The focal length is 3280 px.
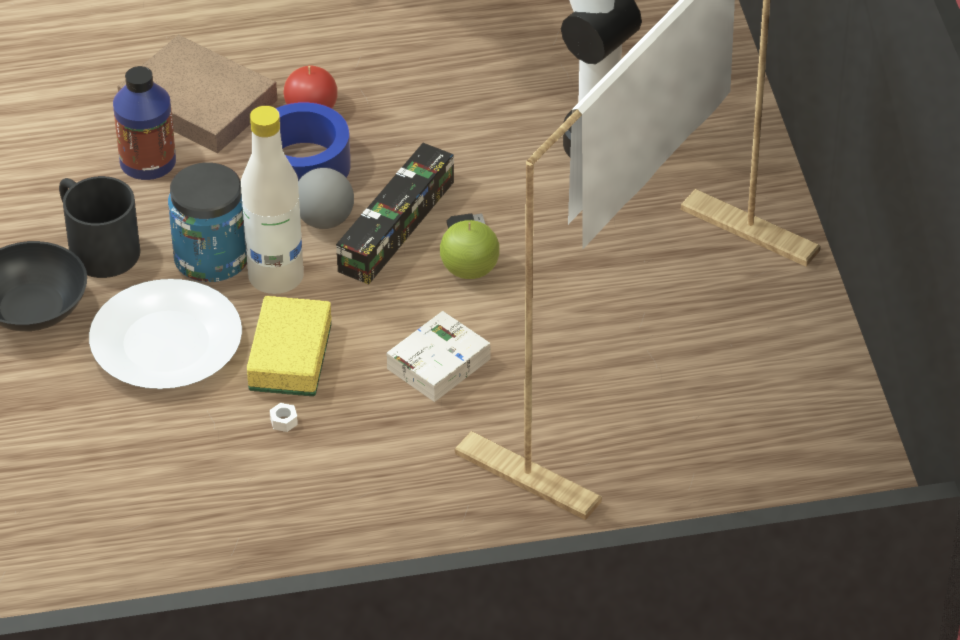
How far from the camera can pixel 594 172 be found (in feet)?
10.314

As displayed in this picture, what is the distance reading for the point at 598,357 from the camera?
11.352ft

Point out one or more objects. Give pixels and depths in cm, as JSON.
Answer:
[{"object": "plate", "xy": [165, 333], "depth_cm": 348.3}, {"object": "bottle", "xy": [271, 209], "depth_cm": 344.0}]

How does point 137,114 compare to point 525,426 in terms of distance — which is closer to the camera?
point 525,426

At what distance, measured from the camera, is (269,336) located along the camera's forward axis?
11.278ft

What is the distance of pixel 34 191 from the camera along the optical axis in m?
3.644

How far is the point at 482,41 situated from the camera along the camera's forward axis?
3817 millimetres

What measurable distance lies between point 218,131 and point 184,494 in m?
0.515

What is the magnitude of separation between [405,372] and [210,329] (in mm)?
221

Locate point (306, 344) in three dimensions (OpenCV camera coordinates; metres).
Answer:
(-0.182, 0.026, 3.429)

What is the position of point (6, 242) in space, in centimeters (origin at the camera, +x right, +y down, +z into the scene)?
(-51.8, -8.5, 358.7)

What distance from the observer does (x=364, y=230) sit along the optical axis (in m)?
3.533

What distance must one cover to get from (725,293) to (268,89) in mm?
588

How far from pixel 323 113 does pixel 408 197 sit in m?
0.164

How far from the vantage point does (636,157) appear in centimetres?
321.3

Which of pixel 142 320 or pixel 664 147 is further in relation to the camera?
pixel 142 320

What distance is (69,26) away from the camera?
12.598ft
